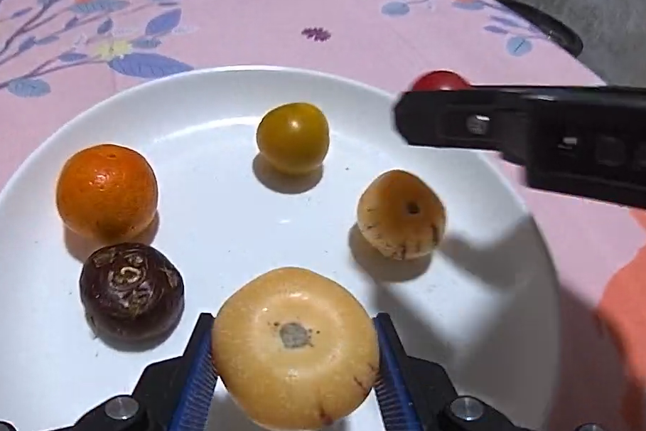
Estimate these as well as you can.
<question>Left or right: which way does the orange fruit at pixel (107, 188) travel to reach the pale yellow fruit at pixel (293, 338) in this shot?</question>
<answer>right</answer>
<question>Is the pale yellow fruit at pixel (293, 338) too wide to go between the gripper's fingers at their full opening of 17 mm?</question>
<answer>yes</answer>
<question>To end up at the orange fruit at pixel (107, 188), does the pale yellow fruit at pixel (293, 338) have to move farther from the camera or closer to it?</question>
<answer>farther</answer>
